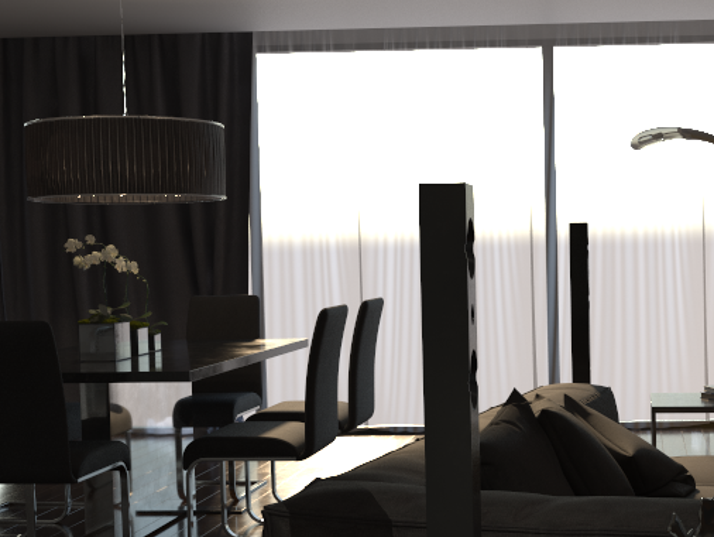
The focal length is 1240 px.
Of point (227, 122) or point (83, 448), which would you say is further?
point (227, 122)

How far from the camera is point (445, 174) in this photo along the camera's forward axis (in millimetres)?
7926

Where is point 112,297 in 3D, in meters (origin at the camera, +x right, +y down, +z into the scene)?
(-1.52, 0.19, 8.02)

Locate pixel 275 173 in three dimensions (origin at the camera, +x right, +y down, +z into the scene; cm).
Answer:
(-51, -61, 809)

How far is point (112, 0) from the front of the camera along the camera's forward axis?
6.69 metres

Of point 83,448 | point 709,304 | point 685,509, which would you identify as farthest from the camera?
point 709,304

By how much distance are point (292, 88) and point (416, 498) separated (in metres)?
5.89

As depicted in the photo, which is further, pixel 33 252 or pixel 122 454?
pixel 33 252

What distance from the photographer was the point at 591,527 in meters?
2.19

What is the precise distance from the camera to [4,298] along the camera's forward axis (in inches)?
316

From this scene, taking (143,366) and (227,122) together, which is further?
(227,122)

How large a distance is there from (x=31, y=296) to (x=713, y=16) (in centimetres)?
447

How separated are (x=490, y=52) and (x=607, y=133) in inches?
35.3

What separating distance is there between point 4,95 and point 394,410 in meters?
3.11

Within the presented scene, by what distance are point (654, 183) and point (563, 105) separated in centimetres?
75

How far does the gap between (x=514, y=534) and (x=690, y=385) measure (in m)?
5.81

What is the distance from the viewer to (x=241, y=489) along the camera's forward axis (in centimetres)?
628

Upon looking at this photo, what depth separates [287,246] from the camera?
8018mm

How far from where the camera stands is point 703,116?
25.2ft

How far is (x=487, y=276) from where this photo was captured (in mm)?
7874

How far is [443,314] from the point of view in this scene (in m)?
1.87

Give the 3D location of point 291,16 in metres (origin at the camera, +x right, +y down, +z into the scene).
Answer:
(-0.36, -1.41, 7.11)

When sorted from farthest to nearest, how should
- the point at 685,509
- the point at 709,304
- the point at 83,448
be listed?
the point at 709,304 > the point at 83,448 > the point at 685,509
